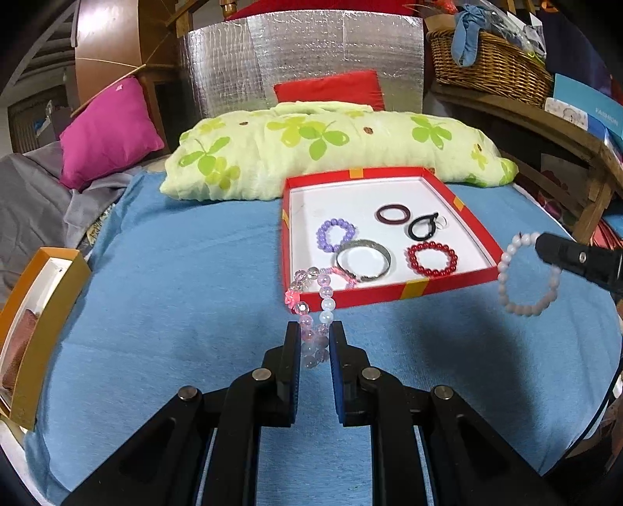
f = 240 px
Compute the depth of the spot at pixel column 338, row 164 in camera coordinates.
The distance between the lens and the spot at pixel column 338, row 164 is 39.7 cm.
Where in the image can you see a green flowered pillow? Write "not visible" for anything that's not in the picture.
column 304, row 148
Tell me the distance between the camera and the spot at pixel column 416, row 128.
The spot at pixel column 416, row 128 lies at roughly 37.6 cm from the camera.
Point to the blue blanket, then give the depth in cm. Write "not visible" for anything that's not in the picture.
column 187, row 288, 27.2 cm
